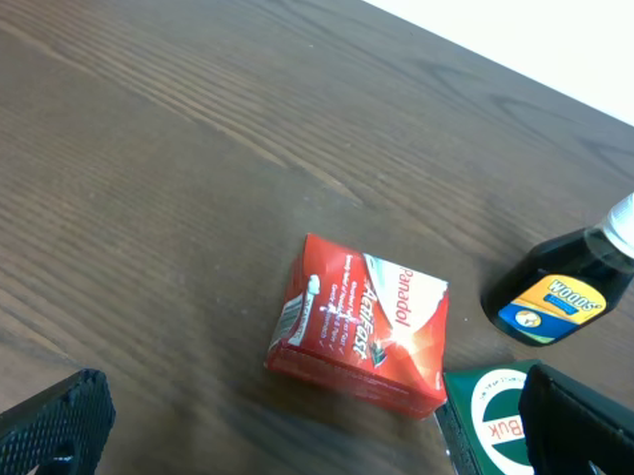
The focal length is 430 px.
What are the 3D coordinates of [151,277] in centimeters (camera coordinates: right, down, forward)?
(-9.0, 2.2, 23.1)

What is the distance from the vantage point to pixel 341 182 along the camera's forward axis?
1.056 feet

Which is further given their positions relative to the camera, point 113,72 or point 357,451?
point 113,72

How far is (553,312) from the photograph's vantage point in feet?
0.83

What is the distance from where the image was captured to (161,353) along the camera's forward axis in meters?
0.21

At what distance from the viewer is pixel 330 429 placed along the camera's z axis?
21.0 cm

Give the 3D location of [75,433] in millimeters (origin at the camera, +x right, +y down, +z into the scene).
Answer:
(-46, 37, 80)

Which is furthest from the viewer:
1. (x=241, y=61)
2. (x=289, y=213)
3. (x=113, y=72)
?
(x=241, y=61)

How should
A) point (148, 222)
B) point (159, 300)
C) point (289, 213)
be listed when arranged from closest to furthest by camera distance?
point (159, 300), point (148, 222), point (289, 213)

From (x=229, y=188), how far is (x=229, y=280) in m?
0.07

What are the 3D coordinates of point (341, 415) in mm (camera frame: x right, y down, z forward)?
(12, 89, 216)

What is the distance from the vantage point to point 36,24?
33.3cm

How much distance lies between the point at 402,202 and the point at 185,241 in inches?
6.42

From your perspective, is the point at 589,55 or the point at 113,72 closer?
the point at 113,72

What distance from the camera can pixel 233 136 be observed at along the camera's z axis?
0.32 meters

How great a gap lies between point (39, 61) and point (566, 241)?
1.215ft

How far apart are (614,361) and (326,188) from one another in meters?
0.23

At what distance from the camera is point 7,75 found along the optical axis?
0.954 feet

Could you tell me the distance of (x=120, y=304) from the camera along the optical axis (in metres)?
0.22

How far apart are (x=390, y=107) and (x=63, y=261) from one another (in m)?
0.30

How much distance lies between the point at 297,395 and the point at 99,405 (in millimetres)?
138

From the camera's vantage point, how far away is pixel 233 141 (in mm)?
316

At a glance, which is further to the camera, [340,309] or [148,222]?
[148,222]
